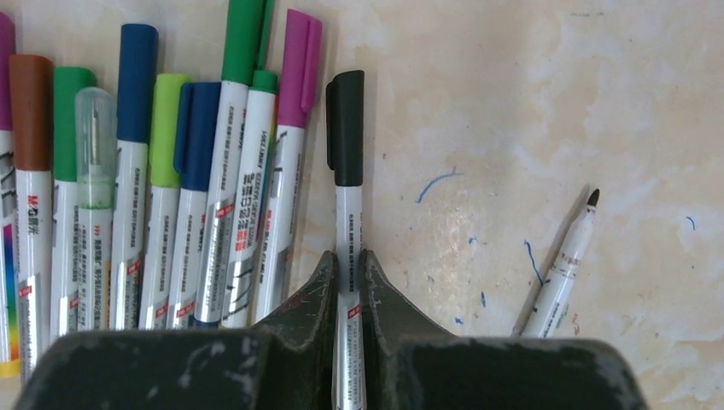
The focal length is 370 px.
Camera distance of the spot at (539, 274) in metres? Use a full sentence. Measured from the camera, the spot at (539, 274) is 0.15 metres away.
What's the z-distance of the spot at (402, 230) from the camera in metres? Use a full sentence. From the lens, the spot at (402, 230) is about 0.15 metres away.
Kindly provide the distance between the spot at (402, 230) and the spot at (674, 308). Report lengths in metres. Use a full sentence. The actual distance between the spot at (402, 230) and the spot at (674, 308) is close to 0.12 metres.
